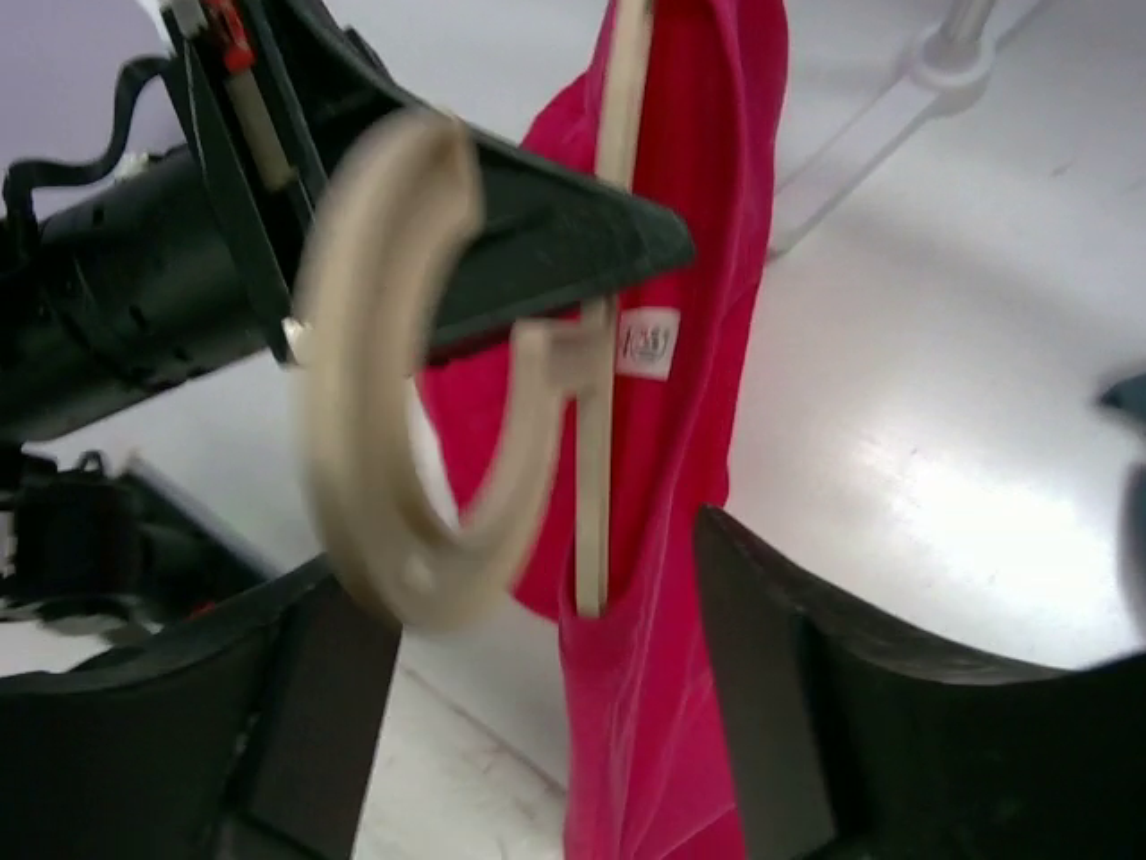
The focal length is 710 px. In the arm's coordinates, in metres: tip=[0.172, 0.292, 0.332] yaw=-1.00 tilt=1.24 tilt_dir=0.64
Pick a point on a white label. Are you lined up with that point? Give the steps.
White label: pixel (647, 332)
Going straight down, the gripper lands at: (551, 526)
Gap right in the image ≈ 0.019 m
Gap up in the image ≈ 0.060 m
Image right, in the arm's axes = (cos(yaw), sin(yaw)) = (cos(-1.00), sin(-1.00)) = (0.540, -0.841)
Image up, in the arm's axes = (-sin(yaw), cos(yaw)) = (0.841, 0.540)
Move = gap right × image right + gap up × image up = 0.019 × (0.540, -0.841) + 0.060 × (0.841, 0.540) = (0.061, 0.016) m
Target = tip + move = (0.172, 0.292) + (0.061, 0.016) = (0.233, 0.308) m
Distance to move = √(0.061² + 0.016²) = 0.063 m
Lined up (within 0.02 m)? 0.063 ≥ 0.02, so no
